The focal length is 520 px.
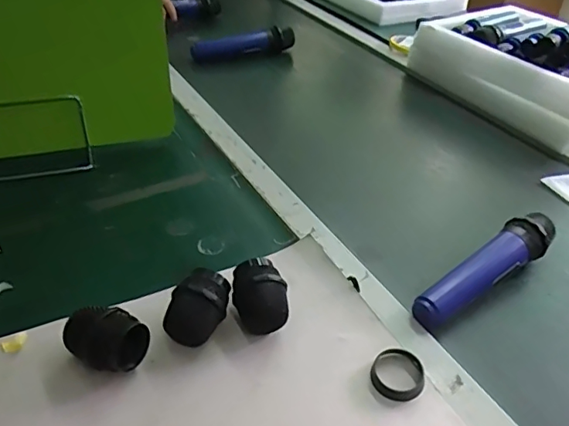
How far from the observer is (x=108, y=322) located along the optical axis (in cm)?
40.2

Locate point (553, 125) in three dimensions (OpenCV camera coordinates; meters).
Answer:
(0.390, -0.127, 0.744)

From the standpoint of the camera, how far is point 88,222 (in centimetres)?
59.3

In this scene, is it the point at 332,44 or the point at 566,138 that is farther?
the point at 332,44

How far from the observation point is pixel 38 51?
1.760ft

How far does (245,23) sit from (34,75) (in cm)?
70.4

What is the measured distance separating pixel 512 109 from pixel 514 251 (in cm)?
33.5

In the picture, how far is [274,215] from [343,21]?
2.766ft

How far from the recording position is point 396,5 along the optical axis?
1166 mm

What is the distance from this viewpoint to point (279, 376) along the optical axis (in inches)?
16.73

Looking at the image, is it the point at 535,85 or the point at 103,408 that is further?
the point at 535,85

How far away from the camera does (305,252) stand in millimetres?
544

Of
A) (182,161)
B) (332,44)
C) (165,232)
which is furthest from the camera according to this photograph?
(332,44)

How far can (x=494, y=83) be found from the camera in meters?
0.80

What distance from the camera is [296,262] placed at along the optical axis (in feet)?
1.74

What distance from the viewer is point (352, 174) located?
1.12m

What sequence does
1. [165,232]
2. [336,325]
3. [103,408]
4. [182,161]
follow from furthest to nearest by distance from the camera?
[182,161] > [165,232] > [336,325] > [103,408]

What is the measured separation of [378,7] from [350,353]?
92.8cm

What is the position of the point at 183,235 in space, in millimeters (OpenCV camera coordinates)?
(-109, 25, 564)

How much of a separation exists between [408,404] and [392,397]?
0.048ft

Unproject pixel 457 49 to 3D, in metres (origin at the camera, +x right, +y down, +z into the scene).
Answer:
(0.279, -0.265, 0.833)

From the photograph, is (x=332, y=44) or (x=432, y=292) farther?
(x=332, y=44)
